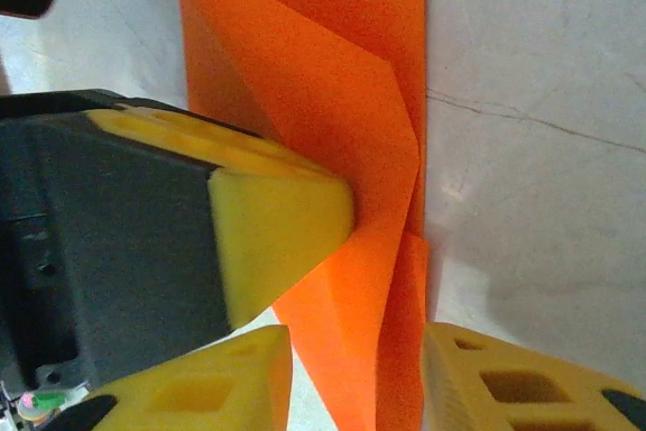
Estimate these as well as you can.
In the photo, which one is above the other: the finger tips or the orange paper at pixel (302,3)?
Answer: The orange paper at pixel (302,3).
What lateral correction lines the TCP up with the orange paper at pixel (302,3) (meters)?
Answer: Left by 0.013 meters.
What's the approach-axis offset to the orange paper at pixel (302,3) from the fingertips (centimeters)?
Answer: 5.0 centimeters.
